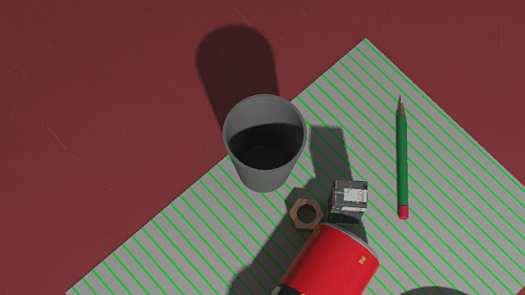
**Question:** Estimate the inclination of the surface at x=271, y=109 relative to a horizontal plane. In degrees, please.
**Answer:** 83°.

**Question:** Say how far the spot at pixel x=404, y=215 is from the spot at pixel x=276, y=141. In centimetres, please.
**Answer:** 15.7 centimeters.

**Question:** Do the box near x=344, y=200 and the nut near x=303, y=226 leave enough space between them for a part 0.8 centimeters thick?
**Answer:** Nope.

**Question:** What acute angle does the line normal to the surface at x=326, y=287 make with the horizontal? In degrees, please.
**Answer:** 82°.

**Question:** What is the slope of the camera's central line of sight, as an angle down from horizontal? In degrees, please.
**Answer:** 71°.

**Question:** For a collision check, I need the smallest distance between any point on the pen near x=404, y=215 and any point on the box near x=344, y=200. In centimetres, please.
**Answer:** 4.3 centimeters.

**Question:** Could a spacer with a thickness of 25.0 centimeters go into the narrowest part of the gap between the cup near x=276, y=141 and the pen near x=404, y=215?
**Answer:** Nope.

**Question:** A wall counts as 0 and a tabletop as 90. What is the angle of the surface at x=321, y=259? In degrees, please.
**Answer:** 68°.

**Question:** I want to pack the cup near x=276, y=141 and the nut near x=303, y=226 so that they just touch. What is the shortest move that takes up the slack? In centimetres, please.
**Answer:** 2.4 centimeters.

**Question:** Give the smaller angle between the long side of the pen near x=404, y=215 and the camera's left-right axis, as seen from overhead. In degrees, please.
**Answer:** 87°.

